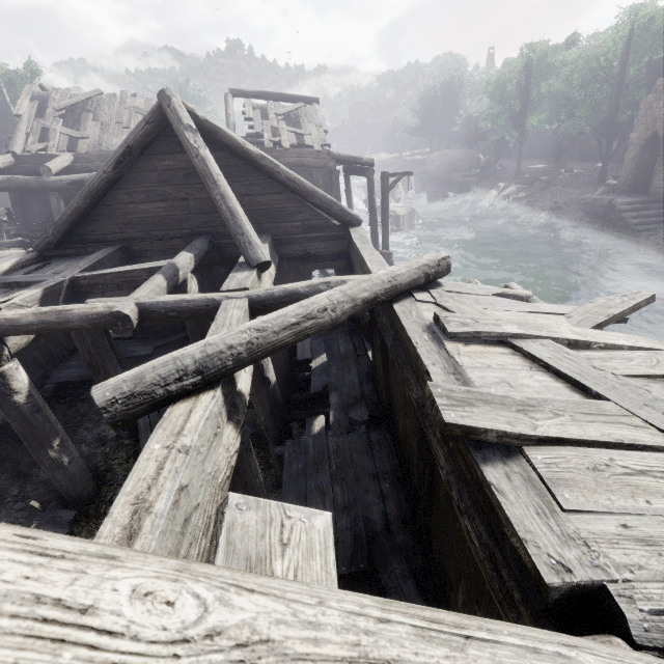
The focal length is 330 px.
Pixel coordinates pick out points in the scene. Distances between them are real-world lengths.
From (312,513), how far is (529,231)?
96.9 feet

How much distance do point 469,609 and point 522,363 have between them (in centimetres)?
242

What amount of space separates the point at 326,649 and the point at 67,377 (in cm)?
1081

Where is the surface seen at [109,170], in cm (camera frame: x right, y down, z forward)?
(-535, -388, 798)

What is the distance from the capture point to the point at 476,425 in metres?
2.32

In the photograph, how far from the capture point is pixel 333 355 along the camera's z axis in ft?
30.6

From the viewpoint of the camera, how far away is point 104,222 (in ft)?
28.8

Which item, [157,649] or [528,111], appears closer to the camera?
[157,649]

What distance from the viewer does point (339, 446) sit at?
631 cm

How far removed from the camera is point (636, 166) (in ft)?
76.9

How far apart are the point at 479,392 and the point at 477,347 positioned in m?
1.07

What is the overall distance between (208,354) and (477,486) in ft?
8.39

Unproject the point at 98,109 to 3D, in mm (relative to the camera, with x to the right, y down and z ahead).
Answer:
(-11517, -10955, 16344)

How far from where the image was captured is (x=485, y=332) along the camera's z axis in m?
3.72

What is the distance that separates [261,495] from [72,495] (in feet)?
16.8

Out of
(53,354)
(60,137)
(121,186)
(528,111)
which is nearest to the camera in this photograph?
(121,186)

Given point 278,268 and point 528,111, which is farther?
point 528,111

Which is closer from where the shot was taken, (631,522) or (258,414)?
(631,522)

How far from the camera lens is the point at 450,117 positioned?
51156 mm

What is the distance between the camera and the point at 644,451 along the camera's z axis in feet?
8.18

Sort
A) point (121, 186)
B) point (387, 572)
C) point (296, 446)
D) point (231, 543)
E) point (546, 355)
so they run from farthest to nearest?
point (121, 186)
point (296, 446)
point (387, 572)
point (546, 355)
point (231, 543)

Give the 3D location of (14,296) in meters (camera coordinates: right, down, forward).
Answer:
(-5.60, -0.63, 5.85)

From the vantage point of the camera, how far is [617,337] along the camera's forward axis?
4.16 metres
